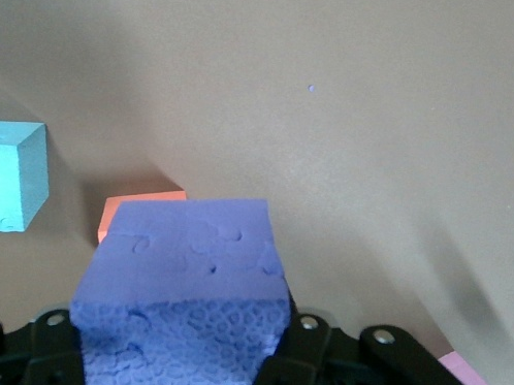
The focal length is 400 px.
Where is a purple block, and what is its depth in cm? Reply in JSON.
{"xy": [181, 303], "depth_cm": 11.1}
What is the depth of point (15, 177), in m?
0.245
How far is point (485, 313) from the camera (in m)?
0.403
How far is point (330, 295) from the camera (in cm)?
37.2
